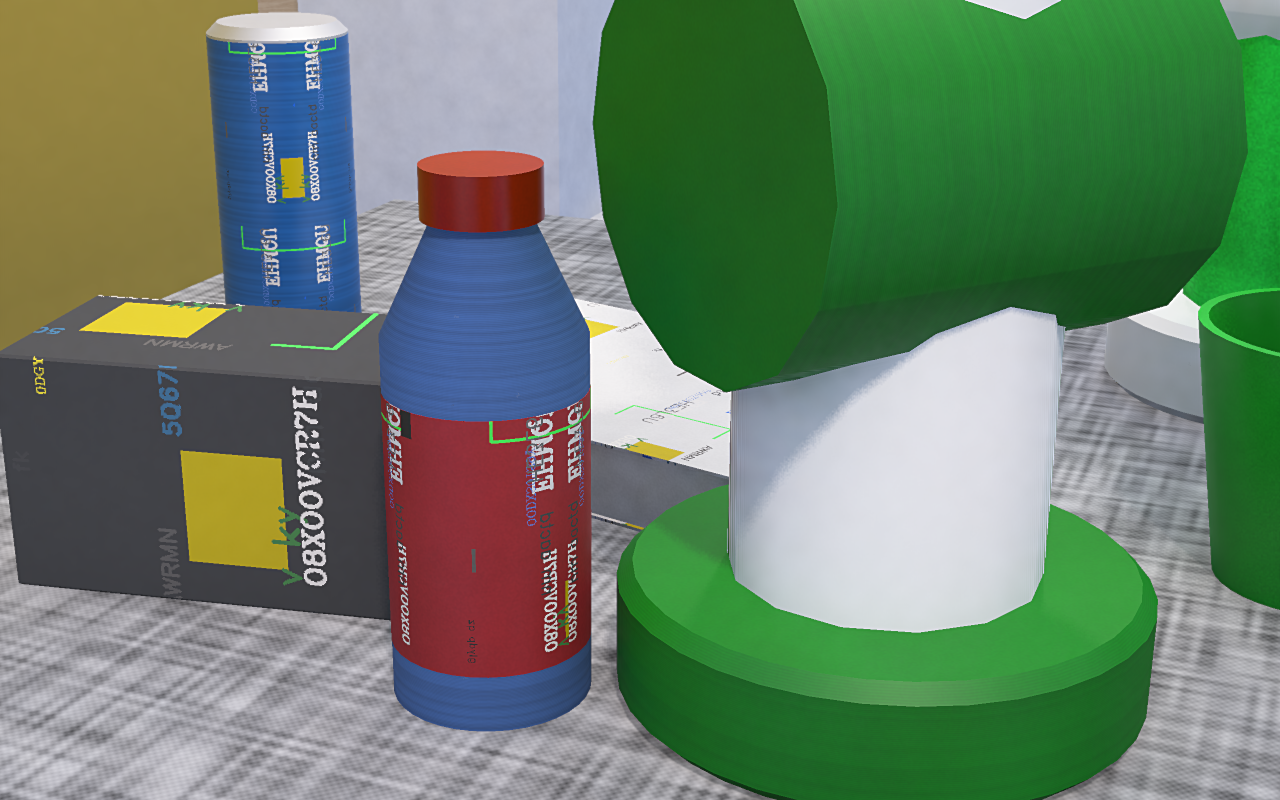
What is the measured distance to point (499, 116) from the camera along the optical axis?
3.279 m

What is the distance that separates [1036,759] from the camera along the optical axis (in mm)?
410

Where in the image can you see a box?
[200,454]

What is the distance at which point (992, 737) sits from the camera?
15.91 inches

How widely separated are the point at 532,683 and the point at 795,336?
0.407ft

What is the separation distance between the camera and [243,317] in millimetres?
538

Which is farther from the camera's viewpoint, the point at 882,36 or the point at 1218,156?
the point at 1218,156

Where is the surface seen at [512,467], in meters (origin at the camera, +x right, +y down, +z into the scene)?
(-0.030, 0.016, 0.427)

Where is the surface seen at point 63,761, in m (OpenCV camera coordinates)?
(-0.138, 0.087, 0.435)

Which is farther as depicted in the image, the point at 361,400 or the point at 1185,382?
the point at 1185,382

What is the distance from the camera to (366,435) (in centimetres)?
48.9

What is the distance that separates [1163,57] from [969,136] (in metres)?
0.056

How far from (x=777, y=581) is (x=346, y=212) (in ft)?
1.071

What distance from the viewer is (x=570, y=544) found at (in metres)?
0.444

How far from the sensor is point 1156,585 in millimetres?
531

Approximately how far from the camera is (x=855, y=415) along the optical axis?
409 mm

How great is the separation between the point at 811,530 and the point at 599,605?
110mm

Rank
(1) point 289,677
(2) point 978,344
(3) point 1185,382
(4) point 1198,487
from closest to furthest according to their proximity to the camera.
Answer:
1. (2) point 978,344
2. (1) point 289,677
3. (4) point 1198,487
4. (3) point 1185,382
